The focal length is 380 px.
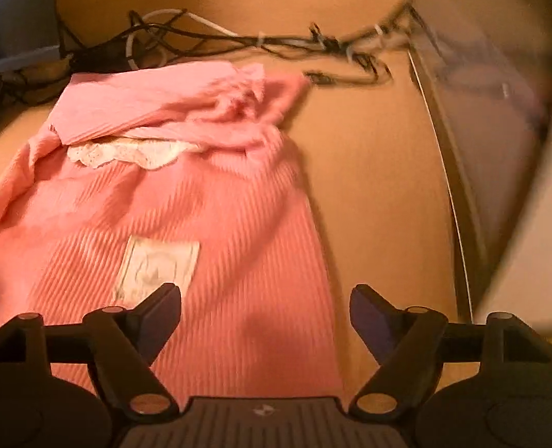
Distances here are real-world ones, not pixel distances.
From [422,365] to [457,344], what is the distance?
1.8cm

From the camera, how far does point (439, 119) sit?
0.964 ft

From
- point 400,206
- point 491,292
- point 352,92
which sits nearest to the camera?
point 491,292

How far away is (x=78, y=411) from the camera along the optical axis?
0.052 meters

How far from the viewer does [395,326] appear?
98 mm

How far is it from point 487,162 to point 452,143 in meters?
0.083

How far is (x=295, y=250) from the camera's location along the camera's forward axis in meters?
0.249

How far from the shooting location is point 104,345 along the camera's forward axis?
0.249ft

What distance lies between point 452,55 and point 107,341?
0.280 m

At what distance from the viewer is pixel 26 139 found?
0.422 meters

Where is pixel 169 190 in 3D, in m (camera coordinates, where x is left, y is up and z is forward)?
(0.081, 0.025, 0.286)

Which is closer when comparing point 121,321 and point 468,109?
point 121,321

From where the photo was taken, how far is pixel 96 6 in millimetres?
495

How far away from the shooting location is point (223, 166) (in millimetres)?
307

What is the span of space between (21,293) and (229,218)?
0.531 ft

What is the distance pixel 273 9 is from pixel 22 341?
1.644 ft

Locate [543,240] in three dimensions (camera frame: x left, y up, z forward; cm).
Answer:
(-10.6, -0.8, 12.7)

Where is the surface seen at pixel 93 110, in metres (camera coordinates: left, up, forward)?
(0.180, 0.111, 0.341)

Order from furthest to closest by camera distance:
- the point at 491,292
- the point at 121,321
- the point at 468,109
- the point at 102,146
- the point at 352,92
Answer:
1. the point at 352,92
2. the point at 102,146
3. the point at 468,109
4. the point at 491,292
5. the point at 121,321

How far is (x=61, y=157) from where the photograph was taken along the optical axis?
0.335m

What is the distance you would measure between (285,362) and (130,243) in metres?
0.128

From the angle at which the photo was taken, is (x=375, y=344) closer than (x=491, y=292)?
Yes

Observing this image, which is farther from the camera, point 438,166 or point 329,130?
point 329,130
